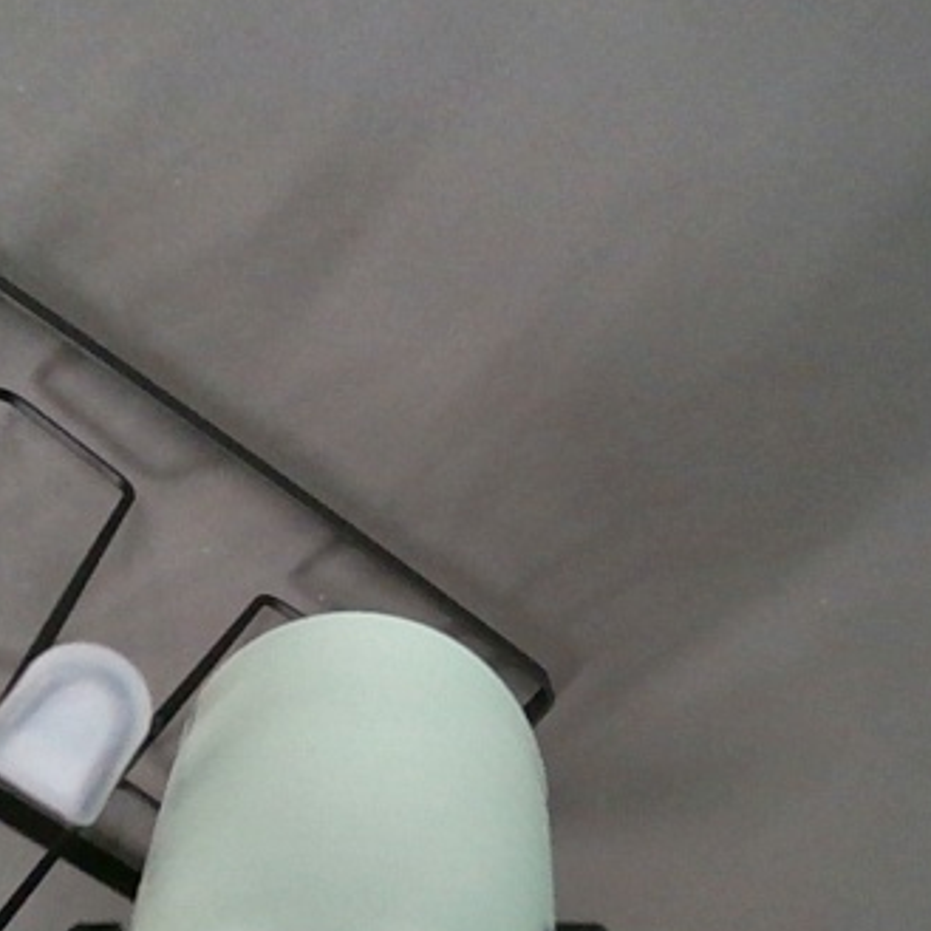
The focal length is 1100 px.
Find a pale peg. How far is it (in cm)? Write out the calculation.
Pixel: (60, 728)
Edges: (22, 797), (116, 651)
Span in pixels = sqrt((116 - 22)**2 + (797 - 651)**2) = 174 px
True span ~ 2.4 cm
Depth = focal length * true span / span in pixels = 1100 * 2.4 / 174 = 15.2 cm
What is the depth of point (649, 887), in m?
0.348
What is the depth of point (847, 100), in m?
0.274
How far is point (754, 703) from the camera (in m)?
0.328
